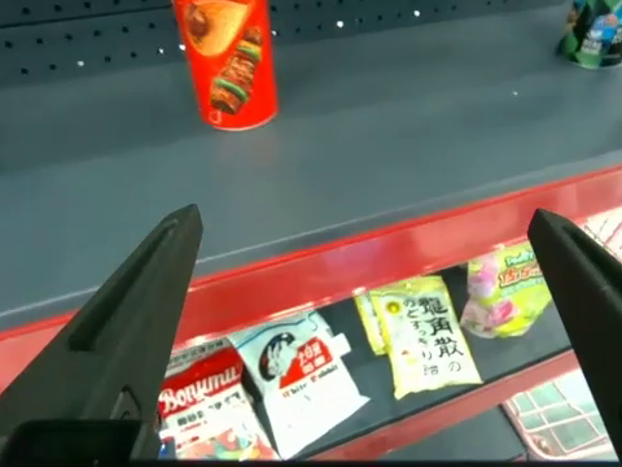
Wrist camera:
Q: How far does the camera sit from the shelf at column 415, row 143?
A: 32.8 centimeters
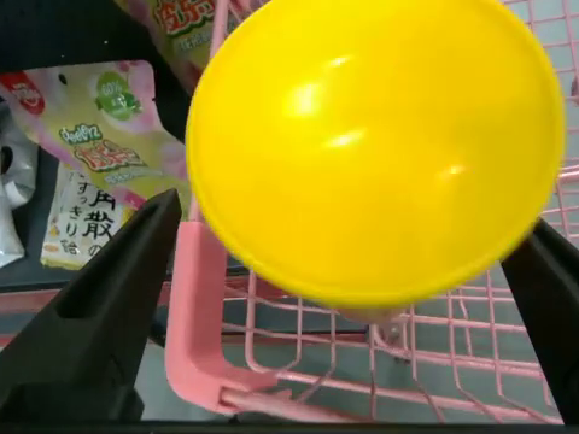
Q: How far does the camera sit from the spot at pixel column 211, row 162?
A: 8.8 centimeters
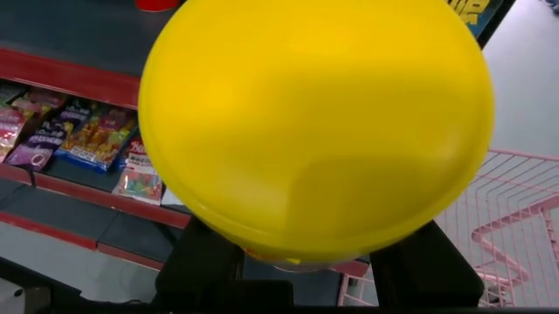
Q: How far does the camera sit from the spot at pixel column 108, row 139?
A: 77.4 centimeters
